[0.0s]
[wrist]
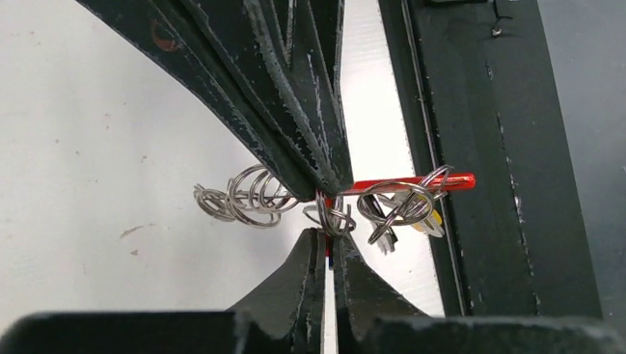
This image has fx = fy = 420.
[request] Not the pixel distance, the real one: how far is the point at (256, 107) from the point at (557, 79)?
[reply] 39.4 centimeters.
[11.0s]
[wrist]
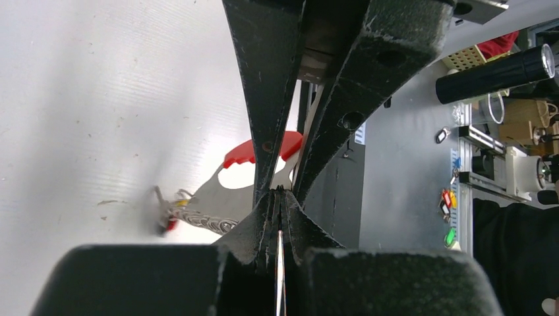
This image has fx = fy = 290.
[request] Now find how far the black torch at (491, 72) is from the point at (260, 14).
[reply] 71.9 centimeters.
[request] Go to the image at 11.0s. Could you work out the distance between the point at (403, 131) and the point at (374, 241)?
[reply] 24.1 centimeters.
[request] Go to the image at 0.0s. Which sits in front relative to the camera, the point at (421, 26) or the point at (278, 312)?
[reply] The point at (278, 312).
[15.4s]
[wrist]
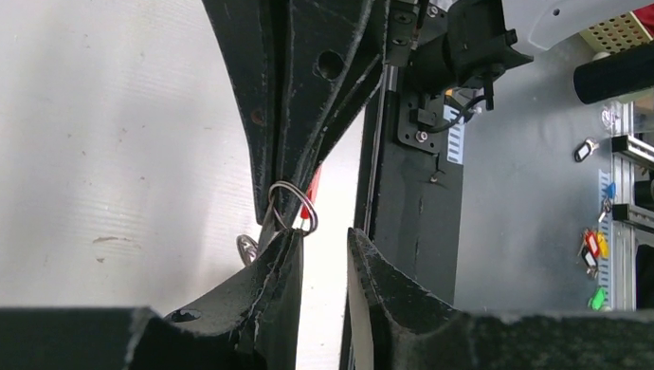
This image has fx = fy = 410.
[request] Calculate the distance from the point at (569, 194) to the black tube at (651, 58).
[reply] 22.7 centimeters.
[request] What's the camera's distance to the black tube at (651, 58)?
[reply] 59.6 centimeters.
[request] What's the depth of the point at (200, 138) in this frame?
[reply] 37.2 centimeters.
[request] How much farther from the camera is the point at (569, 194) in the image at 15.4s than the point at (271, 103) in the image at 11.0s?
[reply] 54.2 centimeters.
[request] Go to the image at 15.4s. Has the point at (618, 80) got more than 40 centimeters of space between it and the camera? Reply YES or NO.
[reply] YES.
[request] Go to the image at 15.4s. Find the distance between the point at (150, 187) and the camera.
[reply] 34.7 centimeters.
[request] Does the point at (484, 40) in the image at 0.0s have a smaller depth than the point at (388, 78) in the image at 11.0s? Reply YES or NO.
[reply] NO.
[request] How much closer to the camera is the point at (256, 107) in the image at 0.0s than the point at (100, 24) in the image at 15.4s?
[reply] 24.7 centimeters.
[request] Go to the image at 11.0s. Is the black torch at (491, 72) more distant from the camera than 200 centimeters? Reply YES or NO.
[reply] NO.
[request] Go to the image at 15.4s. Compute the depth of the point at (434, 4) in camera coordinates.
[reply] 53.7 centimeters.
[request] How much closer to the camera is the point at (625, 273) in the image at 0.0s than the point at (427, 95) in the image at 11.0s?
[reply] 30.1 centimeters.
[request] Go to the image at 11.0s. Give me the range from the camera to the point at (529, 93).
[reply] 244.2 centimeters.
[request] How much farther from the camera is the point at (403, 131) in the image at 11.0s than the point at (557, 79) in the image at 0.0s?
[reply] 21.5 centimeters.
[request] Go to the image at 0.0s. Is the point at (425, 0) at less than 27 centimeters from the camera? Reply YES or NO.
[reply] NO.
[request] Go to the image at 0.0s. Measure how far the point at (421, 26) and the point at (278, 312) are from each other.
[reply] 35.6 centimeters.
